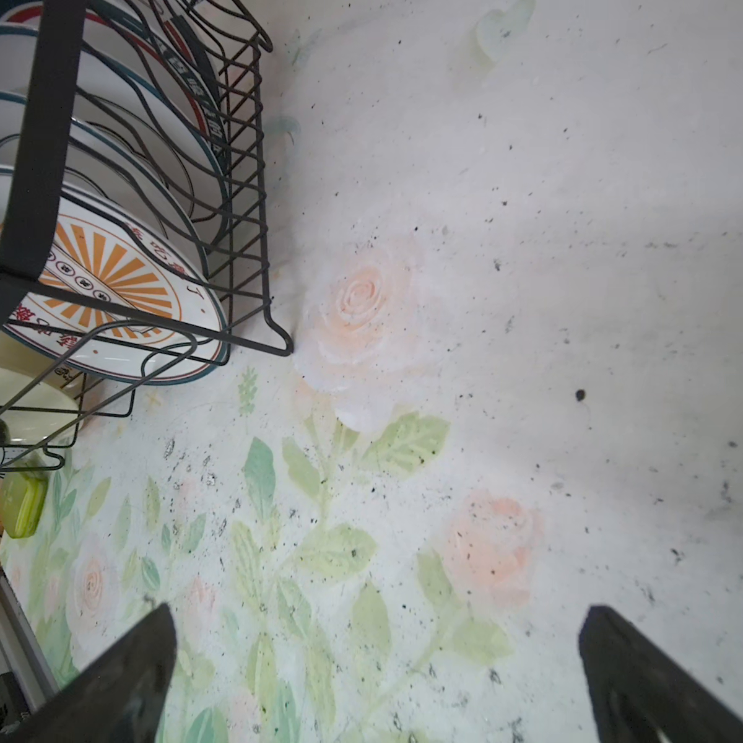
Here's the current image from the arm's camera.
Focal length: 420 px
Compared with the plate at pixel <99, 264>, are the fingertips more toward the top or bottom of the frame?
bottom
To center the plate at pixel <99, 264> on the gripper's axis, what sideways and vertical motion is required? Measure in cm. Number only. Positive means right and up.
(-15.5, +4.3)
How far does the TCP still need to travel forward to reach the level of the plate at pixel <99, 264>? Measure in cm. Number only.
18.1
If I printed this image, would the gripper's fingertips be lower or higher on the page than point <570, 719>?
higher
